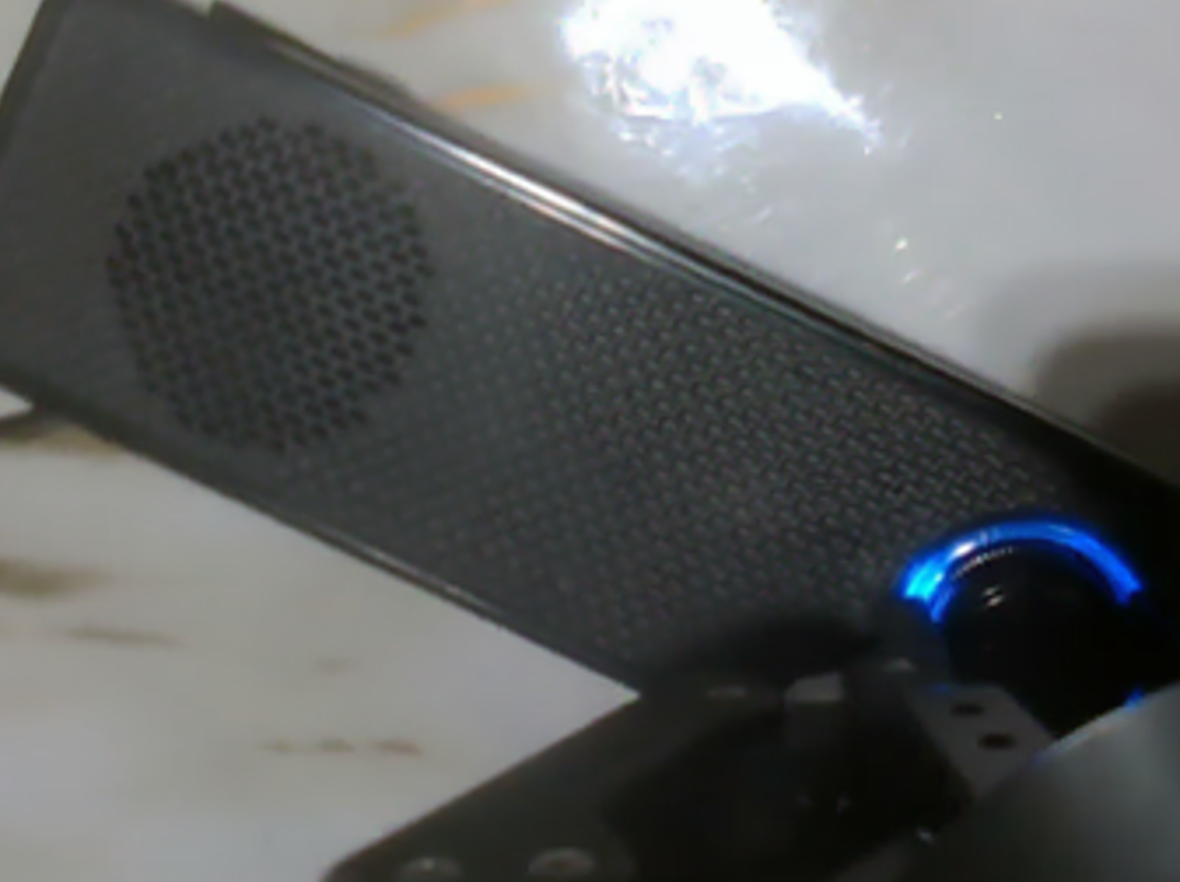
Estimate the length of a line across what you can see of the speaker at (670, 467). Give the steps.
Real span: about 6.2 cm
Edge pixels: (580, 658), (760, 279)
Apparent span = sqrt((760 - 580)^2 + (658 - 279)^2) = 420 px
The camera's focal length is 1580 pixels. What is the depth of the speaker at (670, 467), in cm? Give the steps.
Distance from the camera = focal length * real span / apparent span = 1580 * 6.2 / 420 = 23.3 cm
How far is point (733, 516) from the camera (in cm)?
22.9
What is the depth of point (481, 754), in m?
0.282
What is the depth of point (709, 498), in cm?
22.9
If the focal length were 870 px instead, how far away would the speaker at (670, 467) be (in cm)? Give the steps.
Distance from the camera = focal length * real span / apparent span = 870 * 6.2 / 420 = 12.8 cm
